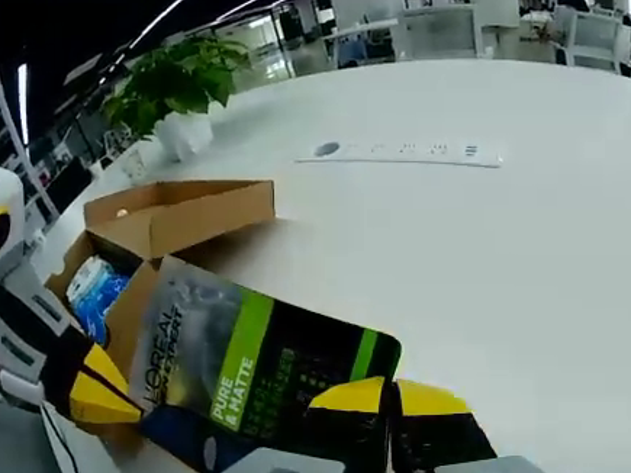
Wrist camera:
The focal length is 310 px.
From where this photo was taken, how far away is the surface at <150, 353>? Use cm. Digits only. 15.7
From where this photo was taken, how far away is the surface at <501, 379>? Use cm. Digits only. 14.6
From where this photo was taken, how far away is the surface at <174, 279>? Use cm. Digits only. 16.9
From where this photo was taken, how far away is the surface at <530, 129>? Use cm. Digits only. 33.1
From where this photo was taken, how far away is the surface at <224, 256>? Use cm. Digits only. 34.2
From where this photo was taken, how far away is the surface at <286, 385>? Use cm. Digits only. 14.0
